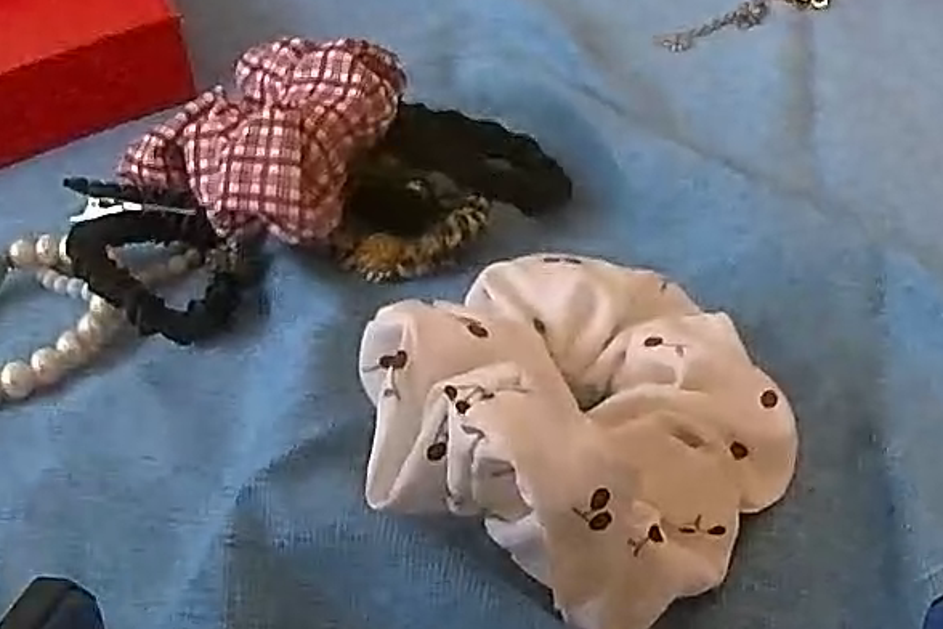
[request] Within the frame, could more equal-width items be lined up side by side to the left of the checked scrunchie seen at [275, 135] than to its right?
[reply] No.
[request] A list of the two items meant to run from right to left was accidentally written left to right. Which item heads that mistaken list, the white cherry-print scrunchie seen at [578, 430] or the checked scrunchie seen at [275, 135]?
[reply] The checked scrunchie.
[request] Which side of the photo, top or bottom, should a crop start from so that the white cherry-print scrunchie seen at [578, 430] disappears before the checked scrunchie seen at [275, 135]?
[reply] Bottom.
